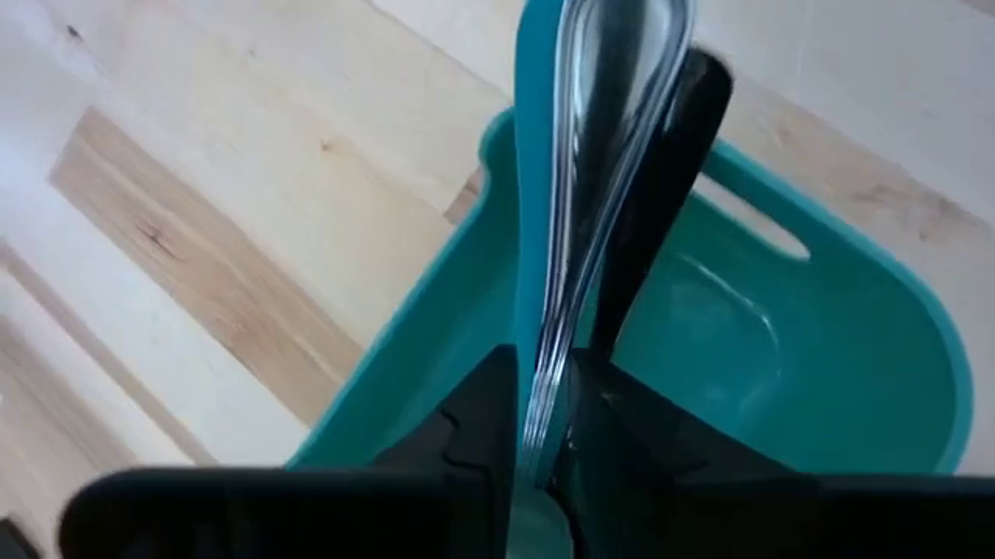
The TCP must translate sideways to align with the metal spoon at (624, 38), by 11 millimeters right.
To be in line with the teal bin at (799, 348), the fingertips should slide 72 millimeters right.
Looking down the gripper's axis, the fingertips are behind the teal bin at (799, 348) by 27 millimeters.
